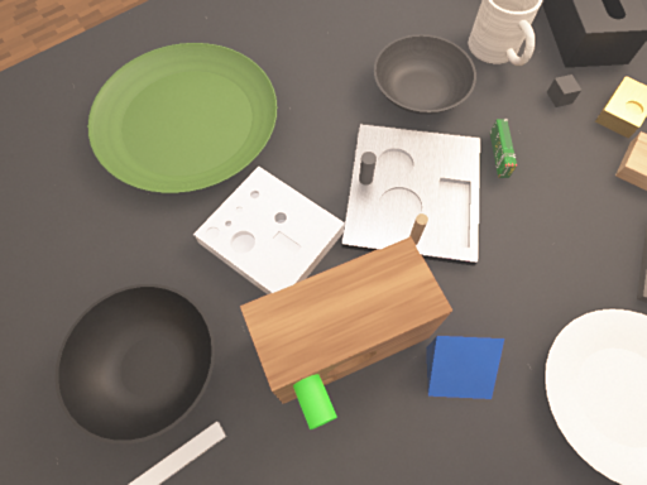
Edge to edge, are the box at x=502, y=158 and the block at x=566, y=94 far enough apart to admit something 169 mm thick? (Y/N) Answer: N.
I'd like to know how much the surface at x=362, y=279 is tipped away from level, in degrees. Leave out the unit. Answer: 0
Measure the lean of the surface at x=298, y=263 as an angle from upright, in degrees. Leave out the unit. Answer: 89
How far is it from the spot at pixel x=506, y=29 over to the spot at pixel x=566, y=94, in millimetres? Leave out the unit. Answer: 108
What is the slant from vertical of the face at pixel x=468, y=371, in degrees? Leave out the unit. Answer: 42
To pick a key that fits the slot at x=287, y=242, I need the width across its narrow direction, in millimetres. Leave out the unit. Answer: 11
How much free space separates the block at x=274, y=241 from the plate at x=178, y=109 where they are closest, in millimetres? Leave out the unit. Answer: 11
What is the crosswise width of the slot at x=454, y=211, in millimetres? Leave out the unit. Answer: 36
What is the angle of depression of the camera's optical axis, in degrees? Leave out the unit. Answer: 66
